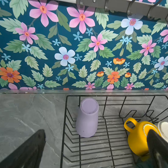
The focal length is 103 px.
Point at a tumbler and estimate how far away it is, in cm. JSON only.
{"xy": [87, 119], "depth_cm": 32.1}
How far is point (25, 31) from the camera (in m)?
0.36
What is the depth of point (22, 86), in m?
0.52
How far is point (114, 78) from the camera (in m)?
0.58
